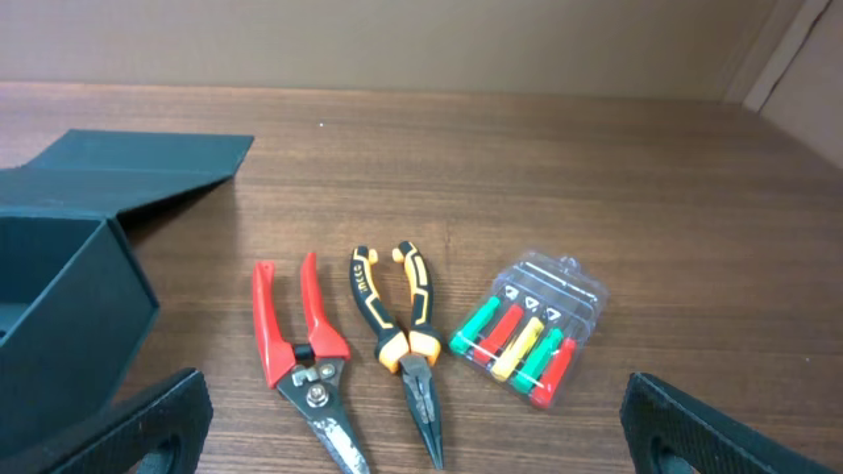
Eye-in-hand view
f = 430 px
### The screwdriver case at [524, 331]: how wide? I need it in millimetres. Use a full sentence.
To grasp the screwdriver case at [524, 331], the gripper must open about 71 millimetres.

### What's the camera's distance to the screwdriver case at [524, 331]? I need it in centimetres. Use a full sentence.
The camera is separated from the screwdriver case at [524, 331] by 28.1 centimetres.

